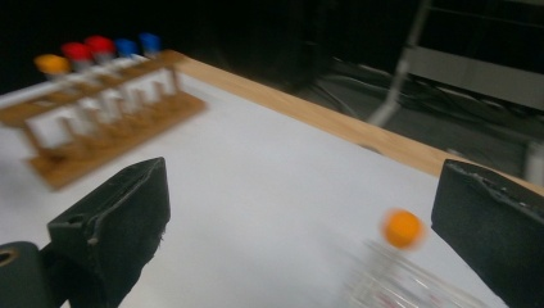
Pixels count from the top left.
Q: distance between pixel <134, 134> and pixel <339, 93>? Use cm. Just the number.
163.7
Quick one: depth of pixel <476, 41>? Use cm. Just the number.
154.8
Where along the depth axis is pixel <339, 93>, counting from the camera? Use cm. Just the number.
184.0
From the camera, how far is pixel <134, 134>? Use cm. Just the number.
38.4
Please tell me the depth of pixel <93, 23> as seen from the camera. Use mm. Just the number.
986
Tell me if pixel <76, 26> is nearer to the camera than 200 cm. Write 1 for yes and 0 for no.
1
